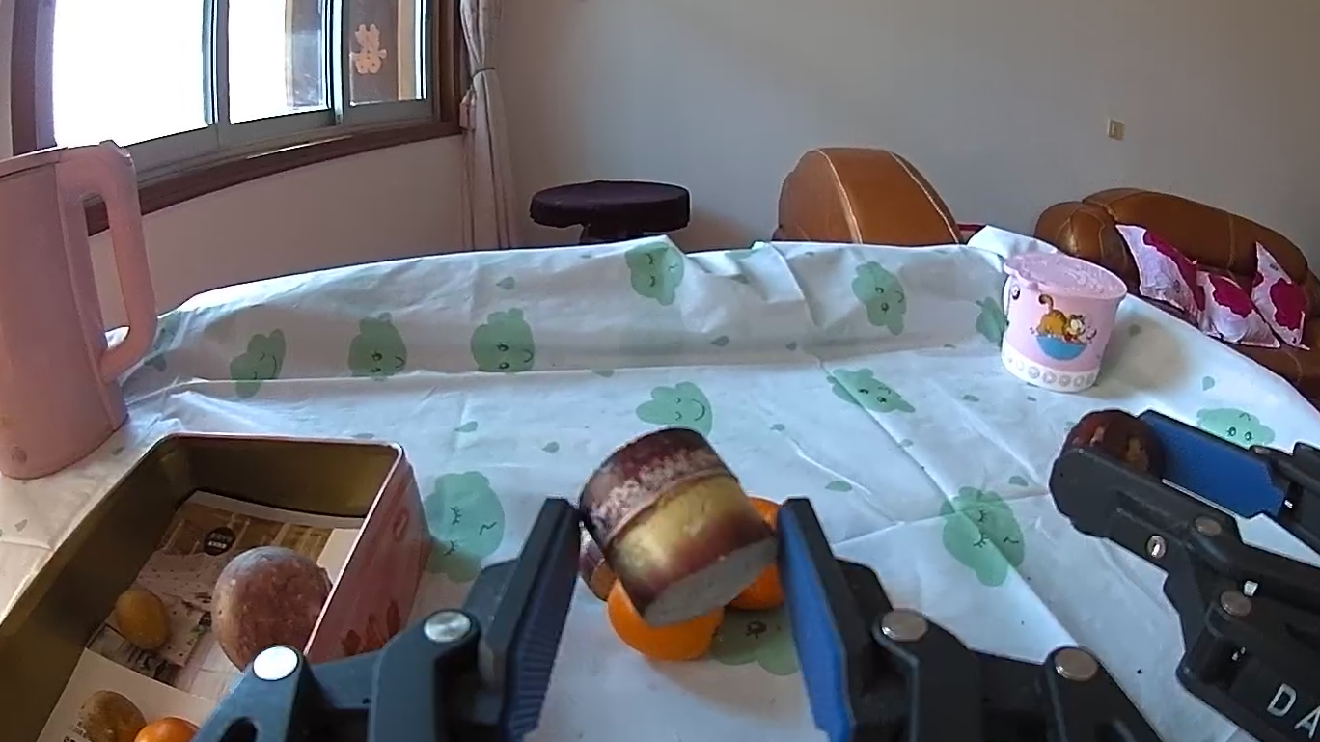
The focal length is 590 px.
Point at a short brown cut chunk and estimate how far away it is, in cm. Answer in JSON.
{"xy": [678, 528], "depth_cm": 10.5}
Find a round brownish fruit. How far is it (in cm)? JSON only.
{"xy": [271, 603], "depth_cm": 14.3}
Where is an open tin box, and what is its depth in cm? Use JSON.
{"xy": [374, 553], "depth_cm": 17.7}
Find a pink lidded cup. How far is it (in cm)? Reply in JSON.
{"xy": [1063, 321], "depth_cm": 35.6}
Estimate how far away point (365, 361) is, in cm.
37.3
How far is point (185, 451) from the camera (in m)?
0.22
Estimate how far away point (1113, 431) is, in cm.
13.0
